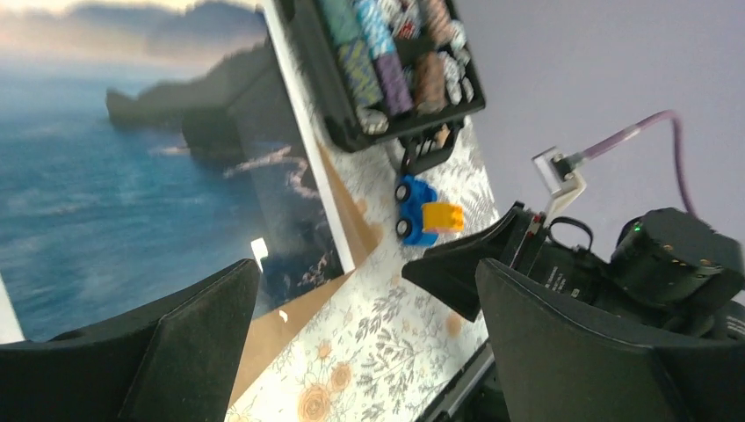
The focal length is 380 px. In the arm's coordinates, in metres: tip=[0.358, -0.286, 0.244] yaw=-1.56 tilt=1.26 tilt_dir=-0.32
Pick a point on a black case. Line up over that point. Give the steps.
Black case: at (329, 81)
Going straight down, the gripper lands at: (170, 288)
Error right in the picture ≈ 0.133 m
Error up in the picture ≈ 0.243 m
Picture right, in the arm's axes = (cos(yaw), sin(yaw)) = (cos(-1.56), sin(-1.56)) = (0.011, -1.000)
Picture up, in the arm's axes = (-sin(yaw), cos(yaw)) = (1.000, 0.011)
Move = error right × picture right + error up × picture up = 0.133 × (0.011, -1.000) + 0.243 × (1.000, 0.011) = (0.244, -0.130) m
New position = tip + move = (0.358, -0.286) + (0.244, -0.130) = (0.602, -0.416) m
Distance to move = √(0.244² + (-0.130)²) = 0.276 m
Lined up to begin with (within 0.02 m)? 0.276 ≥ 0.02, so no
